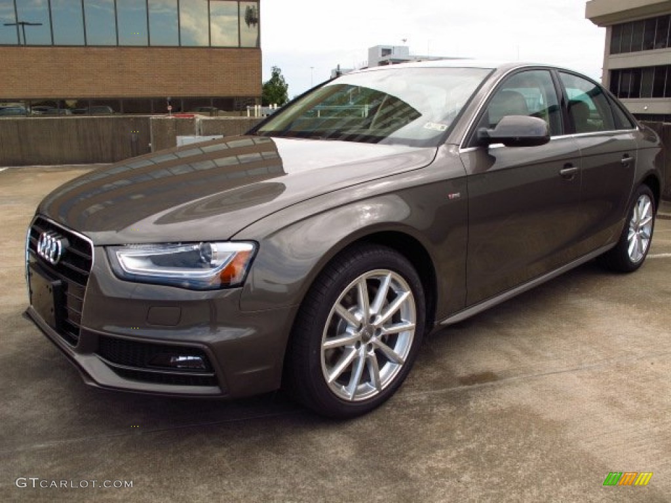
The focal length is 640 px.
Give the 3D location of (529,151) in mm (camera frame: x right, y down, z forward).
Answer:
(1089, -562, 3594)

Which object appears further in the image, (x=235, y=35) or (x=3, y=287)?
(x=235, y=35)

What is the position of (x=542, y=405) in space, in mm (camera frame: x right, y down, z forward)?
(969, 721, 2986)

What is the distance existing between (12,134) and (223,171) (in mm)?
11695

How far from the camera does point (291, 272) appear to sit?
2428mm

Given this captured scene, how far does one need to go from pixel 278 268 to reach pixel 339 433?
826 millimetres

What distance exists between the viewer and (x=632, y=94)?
166 feet

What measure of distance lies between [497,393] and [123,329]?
5.86ft

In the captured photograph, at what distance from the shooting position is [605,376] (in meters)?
3.29

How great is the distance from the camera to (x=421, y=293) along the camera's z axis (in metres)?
3.01

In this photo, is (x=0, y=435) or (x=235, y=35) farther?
(x=235, y=35)

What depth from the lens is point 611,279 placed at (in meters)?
4.99

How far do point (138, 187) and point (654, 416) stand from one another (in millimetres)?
2544

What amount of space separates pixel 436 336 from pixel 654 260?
9.26 feet

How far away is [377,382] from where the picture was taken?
2873mm

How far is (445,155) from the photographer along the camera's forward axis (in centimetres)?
314

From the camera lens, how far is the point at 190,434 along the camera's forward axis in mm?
2742

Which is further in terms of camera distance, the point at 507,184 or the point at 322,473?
the point at 507,184

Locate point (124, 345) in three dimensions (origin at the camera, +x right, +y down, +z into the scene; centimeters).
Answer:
(-81, 36, 245)

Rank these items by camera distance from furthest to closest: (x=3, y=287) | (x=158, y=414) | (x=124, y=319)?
1. (x=3, y=287)
2. (x=158, y=414)
3. (x=124, y=319)

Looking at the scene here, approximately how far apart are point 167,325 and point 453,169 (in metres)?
1.58

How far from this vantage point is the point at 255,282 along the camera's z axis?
238 cm

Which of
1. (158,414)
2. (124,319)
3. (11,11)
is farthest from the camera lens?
(11,11)
